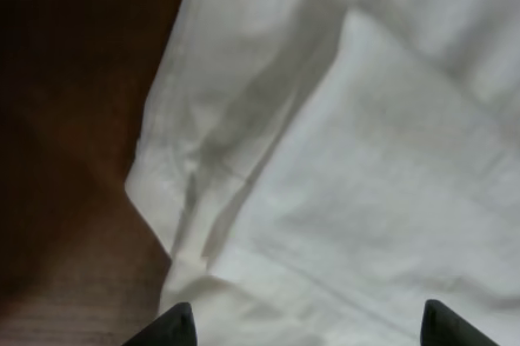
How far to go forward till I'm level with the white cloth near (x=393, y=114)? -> 9.9 cm
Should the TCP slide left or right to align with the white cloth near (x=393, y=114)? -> Right
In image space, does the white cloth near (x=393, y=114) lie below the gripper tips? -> No
